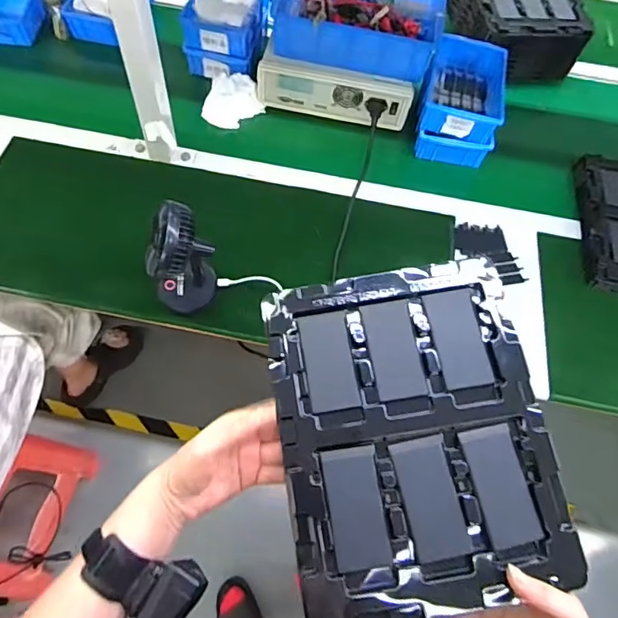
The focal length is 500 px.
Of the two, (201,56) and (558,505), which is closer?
(558,505)

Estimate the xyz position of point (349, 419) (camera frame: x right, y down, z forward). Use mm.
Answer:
(34, 93, 436)

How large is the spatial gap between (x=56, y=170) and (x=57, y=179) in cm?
1.7

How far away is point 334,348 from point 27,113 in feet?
7.093

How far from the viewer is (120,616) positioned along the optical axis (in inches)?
15.75

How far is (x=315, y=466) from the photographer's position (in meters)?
0.421

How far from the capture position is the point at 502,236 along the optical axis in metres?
0.909

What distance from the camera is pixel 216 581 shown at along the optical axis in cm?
128.4

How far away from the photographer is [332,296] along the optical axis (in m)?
0.471

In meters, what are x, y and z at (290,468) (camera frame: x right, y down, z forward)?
(-0.016, 0.131, 0.427)

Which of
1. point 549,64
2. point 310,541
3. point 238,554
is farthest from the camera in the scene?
point 238,554

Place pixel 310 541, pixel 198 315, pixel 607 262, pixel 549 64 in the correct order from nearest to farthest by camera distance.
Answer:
pixel 310 541, pixel 198 315, pixel 607 262, pixel 549 64

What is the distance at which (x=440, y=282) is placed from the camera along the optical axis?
0.472 meters

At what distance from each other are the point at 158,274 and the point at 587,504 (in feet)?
5.342

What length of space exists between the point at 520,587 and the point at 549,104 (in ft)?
3.885

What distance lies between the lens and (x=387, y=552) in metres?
0.403

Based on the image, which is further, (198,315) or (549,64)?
(549,64)

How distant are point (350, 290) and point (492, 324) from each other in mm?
131

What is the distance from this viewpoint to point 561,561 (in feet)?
1.348

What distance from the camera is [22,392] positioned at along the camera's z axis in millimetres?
924

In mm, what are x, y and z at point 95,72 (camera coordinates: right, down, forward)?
(-508, -564, 1138)

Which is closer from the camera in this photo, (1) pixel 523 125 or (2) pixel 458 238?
(2) pixel 458 238

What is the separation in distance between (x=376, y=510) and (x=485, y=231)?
64.3cm
